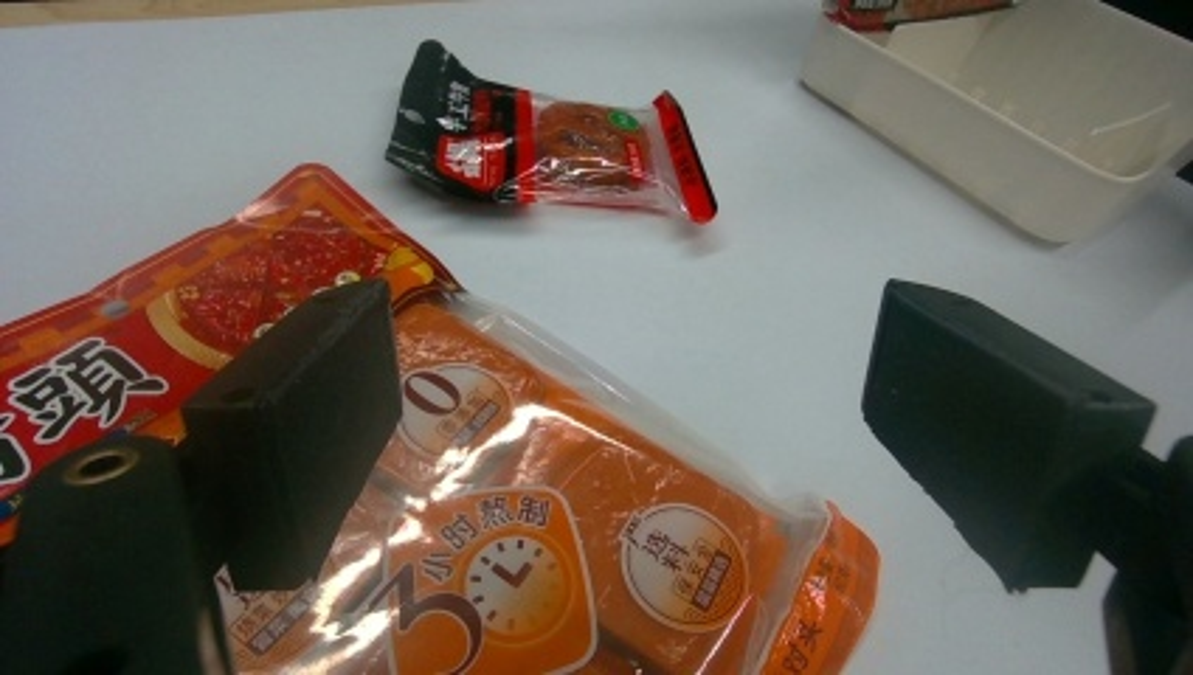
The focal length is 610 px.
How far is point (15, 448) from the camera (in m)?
0.162
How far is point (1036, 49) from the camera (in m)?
0.427
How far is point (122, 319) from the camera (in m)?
0.196
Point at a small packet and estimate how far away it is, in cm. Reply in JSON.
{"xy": [510, 147], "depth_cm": 29.5}
